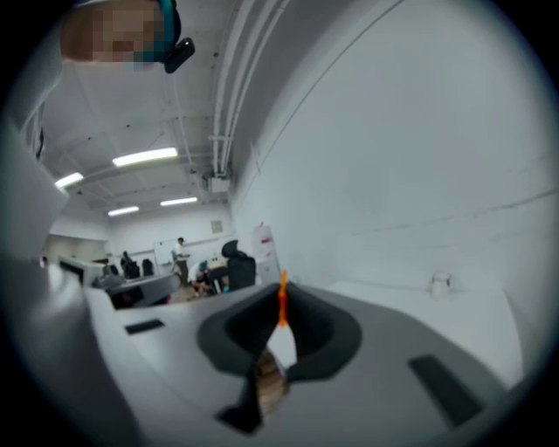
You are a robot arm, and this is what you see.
Has the spot at (341, 116) got more than 4 ft of space between it and the camera? -> no
Is the spot at (196, 133) more than 16 ft from where the picture was taken? -> no
Work out which of the spot at (162, 185) and the spot at (297, 216) is closer to the camera. -> spot at (297, 216)
How far does the camera sit from the spot at (247, 182)? Answer in feet. -> 8.6
